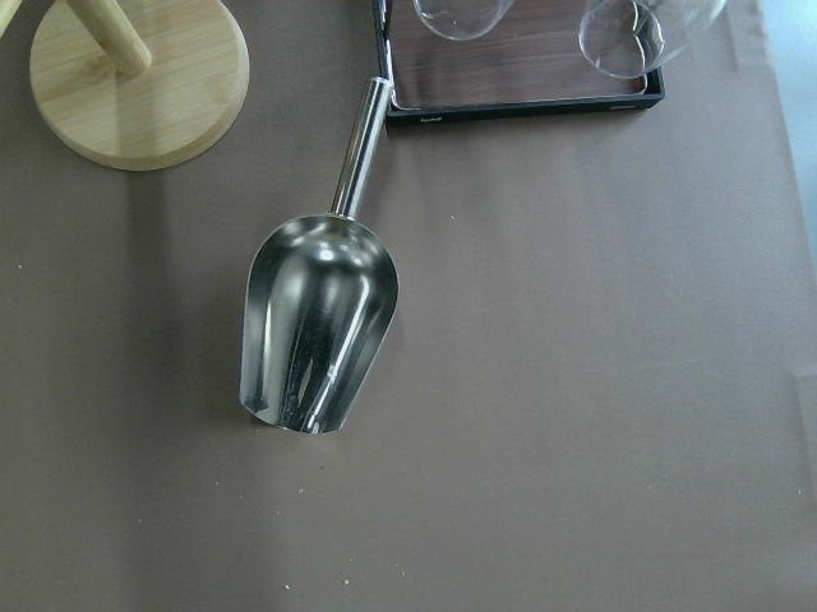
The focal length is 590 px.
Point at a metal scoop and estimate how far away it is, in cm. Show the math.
Position in the image: (322, 287)
Edges: (266, 242), (392, 263)
Span in pixels = √((392 − 266)² + (263 − 242)²) = 128 px
Physical span ≈ 8.1 cm
Distance = focal length × physical span / span in pixels = 590 × 8.1 / 128 = 37.3 cm
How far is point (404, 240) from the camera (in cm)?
42.8
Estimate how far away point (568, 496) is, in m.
0.41
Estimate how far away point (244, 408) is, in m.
0.40
